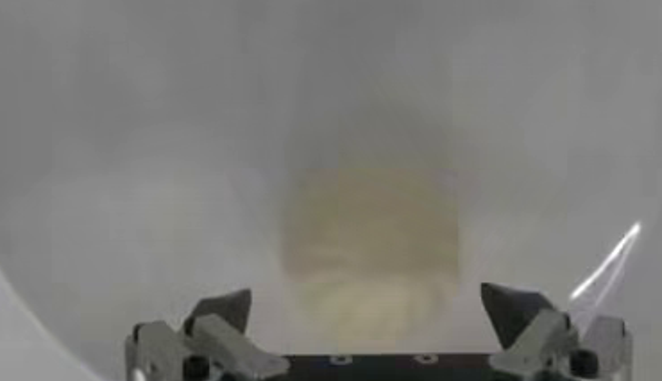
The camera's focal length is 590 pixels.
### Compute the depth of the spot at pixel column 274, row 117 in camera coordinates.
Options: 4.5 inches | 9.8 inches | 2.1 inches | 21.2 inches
9.8 inches

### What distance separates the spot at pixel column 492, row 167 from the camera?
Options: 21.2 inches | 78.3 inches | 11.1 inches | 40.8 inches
11.1 inches

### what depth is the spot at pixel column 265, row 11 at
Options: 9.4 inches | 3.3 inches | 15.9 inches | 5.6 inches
9.4 inches

